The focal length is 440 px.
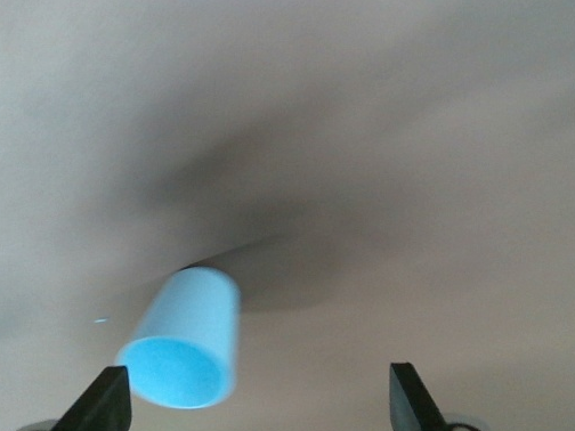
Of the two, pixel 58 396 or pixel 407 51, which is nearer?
pixel 407 51

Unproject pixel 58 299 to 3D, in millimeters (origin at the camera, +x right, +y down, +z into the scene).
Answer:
(-203, 74, 391)

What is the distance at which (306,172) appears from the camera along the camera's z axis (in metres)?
0.305

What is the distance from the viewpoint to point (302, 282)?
0.360 metres

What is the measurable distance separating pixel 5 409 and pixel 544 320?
1.856ft

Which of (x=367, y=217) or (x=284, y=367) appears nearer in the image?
(x=367, y=217)

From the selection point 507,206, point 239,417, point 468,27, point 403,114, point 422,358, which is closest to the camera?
point 468,27

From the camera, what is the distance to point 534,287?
0.342m

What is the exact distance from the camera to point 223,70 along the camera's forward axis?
0.270 m

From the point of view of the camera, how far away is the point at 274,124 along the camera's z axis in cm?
28.7

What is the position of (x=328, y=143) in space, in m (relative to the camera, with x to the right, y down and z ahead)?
(0.027, -0.048, 0.291)

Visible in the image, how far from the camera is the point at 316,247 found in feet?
1.116

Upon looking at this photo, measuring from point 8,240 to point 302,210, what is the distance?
0.242 meters

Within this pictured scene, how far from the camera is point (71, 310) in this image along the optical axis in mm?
399

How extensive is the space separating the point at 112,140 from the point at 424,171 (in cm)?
21.4

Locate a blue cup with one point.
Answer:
(187,346)

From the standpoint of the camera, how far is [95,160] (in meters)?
0.310

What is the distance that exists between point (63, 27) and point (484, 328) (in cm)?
38.2
